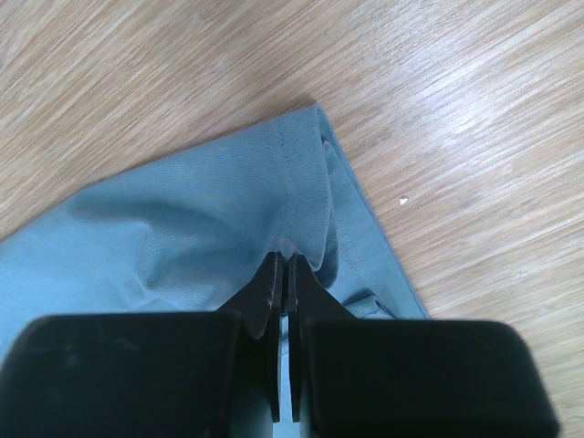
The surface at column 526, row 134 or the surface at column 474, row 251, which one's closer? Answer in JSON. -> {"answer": "surface at column 526, row 134"}
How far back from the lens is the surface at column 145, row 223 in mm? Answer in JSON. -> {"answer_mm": 186}
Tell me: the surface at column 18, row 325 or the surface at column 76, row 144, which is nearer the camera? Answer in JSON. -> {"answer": "surface at column 76, row 144"}
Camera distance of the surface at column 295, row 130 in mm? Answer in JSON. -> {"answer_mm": 161}
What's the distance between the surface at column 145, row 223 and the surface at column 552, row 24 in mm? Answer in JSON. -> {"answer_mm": 201}
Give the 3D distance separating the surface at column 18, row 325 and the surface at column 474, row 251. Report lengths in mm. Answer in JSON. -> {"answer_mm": 295}
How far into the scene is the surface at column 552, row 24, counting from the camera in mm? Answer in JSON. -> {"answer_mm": 139}
